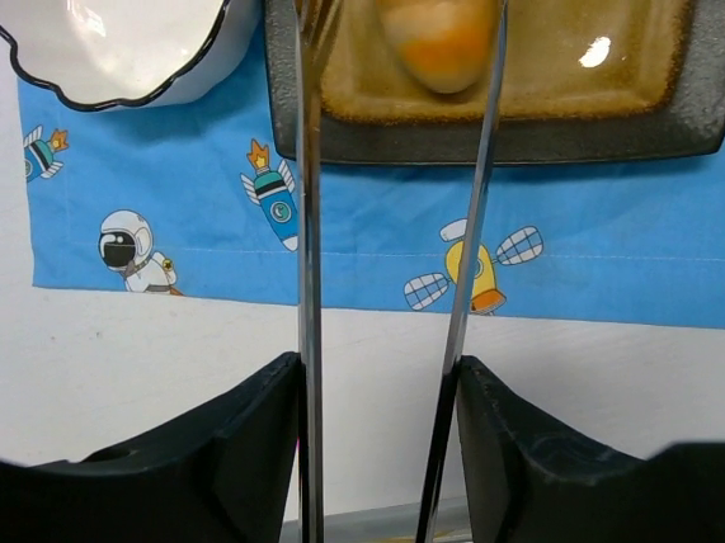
The white scalloped bowl at pixel <106, 53> is the target. Which way does the dark square plate at pixel <690, 126> have to move in the image to reach it, right or left? Answer: left
Does the claw lie to the left of the small pale bread roll here? Reply YES or NO. Answer: YES
Take the dark square plate at pixel <690, 126> as the reference point: in the frame, is the small pale bread roll up or down from it? Answer: up
